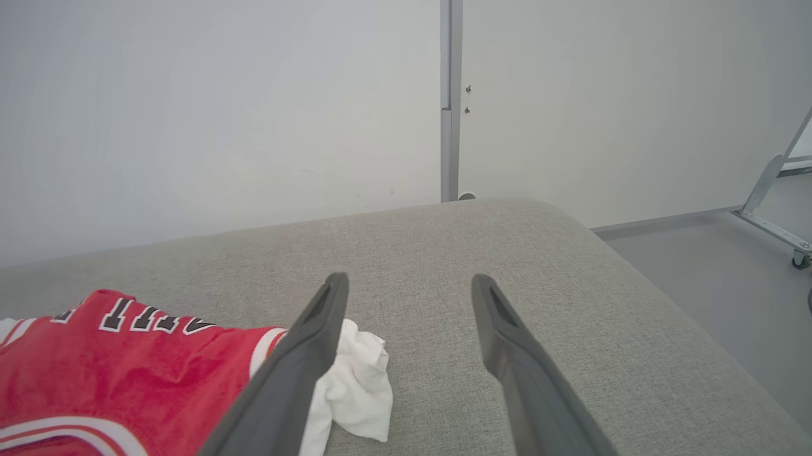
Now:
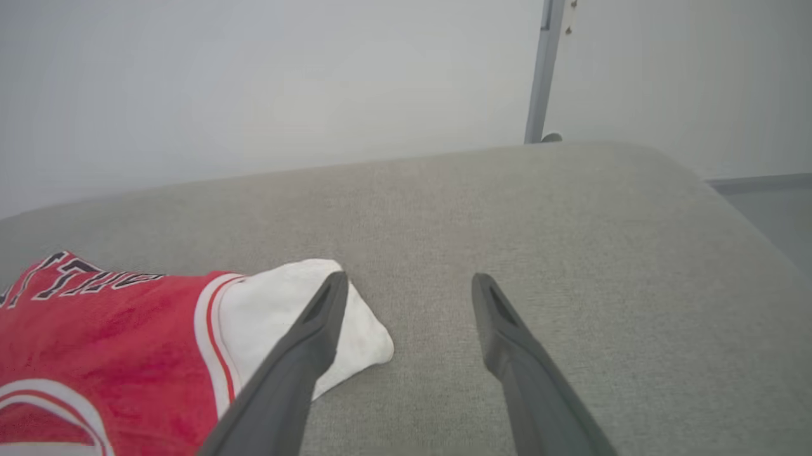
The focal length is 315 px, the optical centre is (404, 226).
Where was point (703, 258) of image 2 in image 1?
[576, 289]
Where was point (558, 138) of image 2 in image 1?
[472, 196]
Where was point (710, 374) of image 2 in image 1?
[583, 390]
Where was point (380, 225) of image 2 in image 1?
[293, 282]
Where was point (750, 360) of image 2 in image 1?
[617, 373]
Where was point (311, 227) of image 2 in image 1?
[222, 289]
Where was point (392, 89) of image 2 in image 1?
[317, 159]
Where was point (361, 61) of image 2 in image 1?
[285, 134]
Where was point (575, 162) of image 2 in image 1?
[474, 216]
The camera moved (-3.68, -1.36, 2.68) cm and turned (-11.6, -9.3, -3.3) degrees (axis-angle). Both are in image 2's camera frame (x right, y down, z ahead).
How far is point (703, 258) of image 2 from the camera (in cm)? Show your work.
In image 1: (576, 289)
Lens distortion: too large to triangulate
Estimated depth ≈ 25.6 cm
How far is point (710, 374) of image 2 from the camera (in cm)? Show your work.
In image 1: (583, 390)
Lens distortion: too large to triangulate
Estimated depth ≈ 19.1 cm
